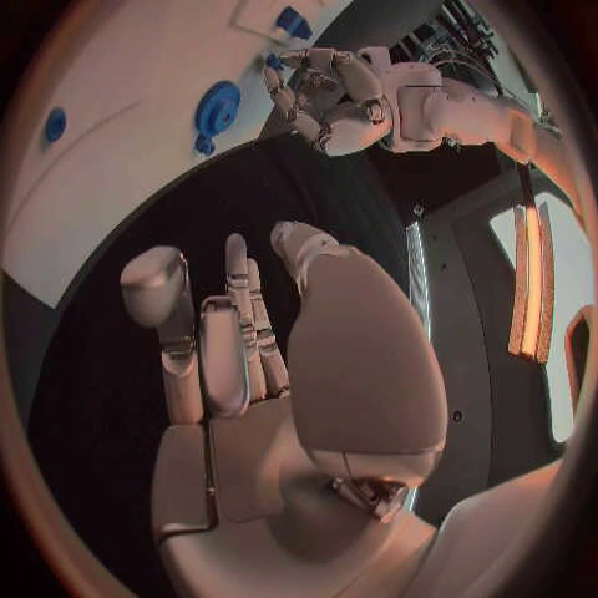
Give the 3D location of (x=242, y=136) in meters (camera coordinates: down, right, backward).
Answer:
(-0.216, -0.089, -0.221)

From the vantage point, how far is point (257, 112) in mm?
198

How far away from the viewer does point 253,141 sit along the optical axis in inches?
10.27

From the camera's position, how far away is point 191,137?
13.3 centimetres

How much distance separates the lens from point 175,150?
12.4 cm

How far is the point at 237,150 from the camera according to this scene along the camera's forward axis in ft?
0.779

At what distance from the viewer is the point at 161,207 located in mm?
152

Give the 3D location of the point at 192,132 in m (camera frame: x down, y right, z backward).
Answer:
(-0.146, -0.114, -0.128)

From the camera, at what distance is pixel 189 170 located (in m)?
0.171

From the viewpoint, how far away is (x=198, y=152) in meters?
0.162

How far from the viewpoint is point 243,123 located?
0.196 metres
